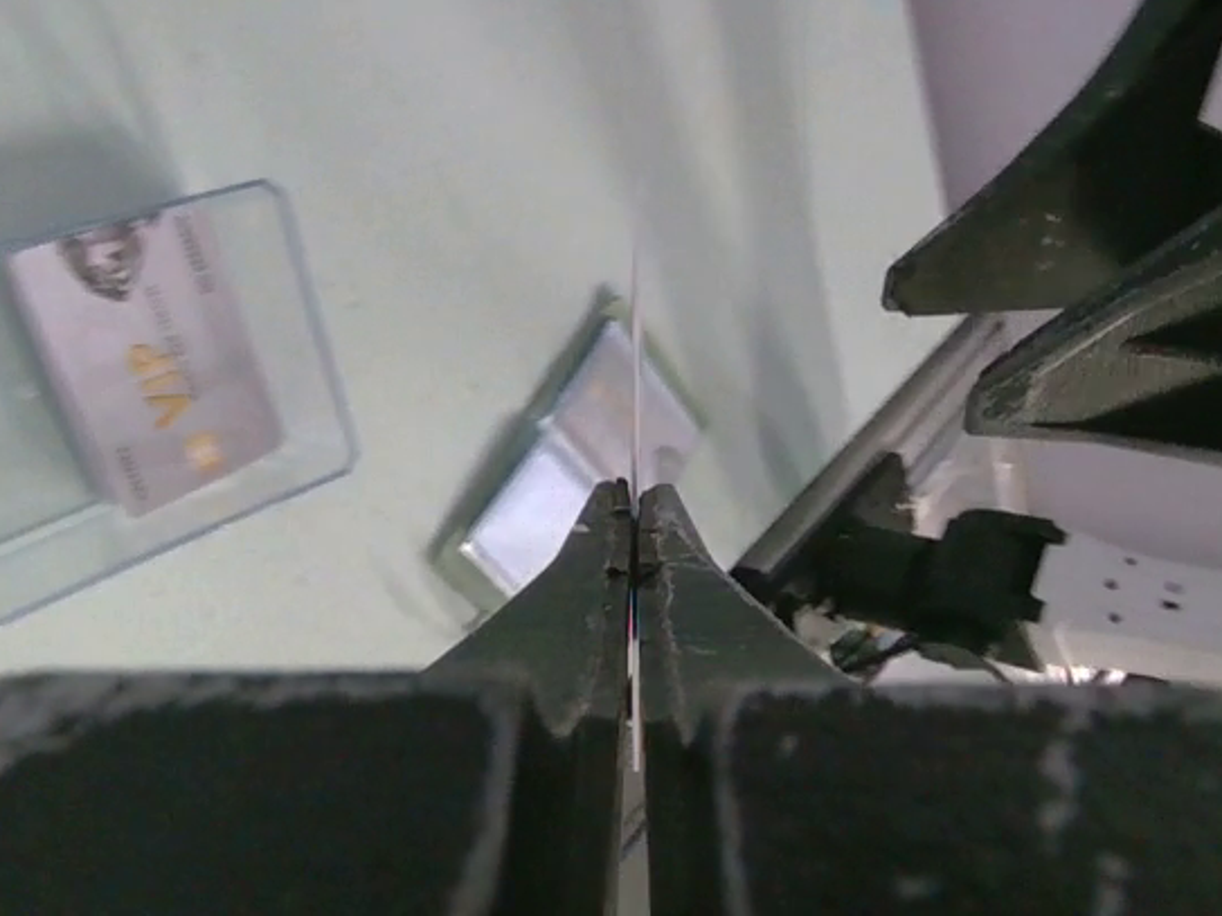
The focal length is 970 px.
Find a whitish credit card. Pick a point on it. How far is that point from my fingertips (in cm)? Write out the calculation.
Where the fingertips would meet: at (637, 501), depth: about 14.9 cm
Whitish credit card: at (127, 302), depth: about 29.0 cm
Ahead = object depth - fingertip depth = 29.0 - 14.9 = 14.1 cm
Right of the fingertips: about -15.5 cm
Down from the fingertips: about -4.2 cm
Straight-line distance = sqrt(ahead^2 + right^2 + down^2) = sqrt(14.1^2 + (-15.5)^2 + (-4.2)^2) = 21.4 cm
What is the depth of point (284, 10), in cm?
35.0
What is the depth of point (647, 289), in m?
0.503
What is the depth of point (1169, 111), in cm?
23.7
